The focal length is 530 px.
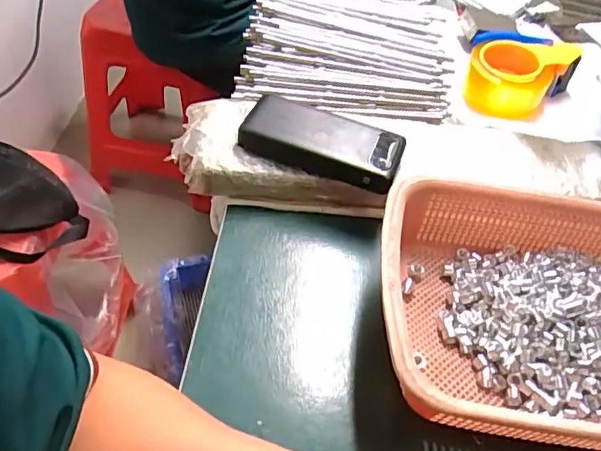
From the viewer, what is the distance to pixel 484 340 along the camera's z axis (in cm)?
42.6

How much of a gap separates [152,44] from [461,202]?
82.9cm

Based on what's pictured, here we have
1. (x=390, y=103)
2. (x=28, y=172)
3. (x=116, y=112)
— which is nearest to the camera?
(x=390, y=103)

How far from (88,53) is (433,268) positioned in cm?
105.3

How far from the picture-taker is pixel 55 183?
0.820m

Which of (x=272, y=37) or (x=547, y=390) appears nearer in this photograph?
(x=547, y=390)

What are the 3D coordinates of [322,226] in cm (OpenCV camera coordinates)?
(2.2, 0.1, 51.8)

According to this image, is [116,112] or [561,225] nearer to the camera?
[561,225]

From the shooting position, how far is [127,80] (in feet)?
4.733

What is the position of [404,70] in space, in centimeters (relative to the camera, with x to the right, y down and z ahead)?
(12.2, -18.2, 60.9)

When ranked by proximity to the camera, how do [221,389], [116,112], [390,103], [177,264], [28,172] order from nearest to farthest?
[221,389] < [390,103] < [28,172] < [177,264] < [116,112]

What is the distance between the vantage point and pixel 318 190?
0.513 metres

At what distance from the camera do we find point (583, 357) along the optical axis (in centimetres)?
41.3

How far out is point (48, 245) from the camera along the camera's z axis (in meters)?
0.775

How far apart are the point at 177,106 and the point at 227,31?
2.053 feet

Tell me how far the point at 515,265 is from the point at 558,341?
8.4cm

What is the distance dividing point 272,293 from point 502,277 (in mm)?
204

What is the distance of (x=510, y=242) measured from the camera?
0.495 m

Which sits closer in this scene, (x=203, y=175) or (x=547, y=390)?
(x=547, y=390)

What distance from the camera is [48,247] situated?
2.478 ft

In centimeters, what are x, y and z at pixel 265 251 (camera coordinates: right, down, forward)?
(-3.2, 2.4, 48.9)

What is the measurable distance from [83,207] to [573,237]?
71.3 centimetres

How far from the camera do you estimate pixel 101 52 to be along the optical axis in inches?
47.29
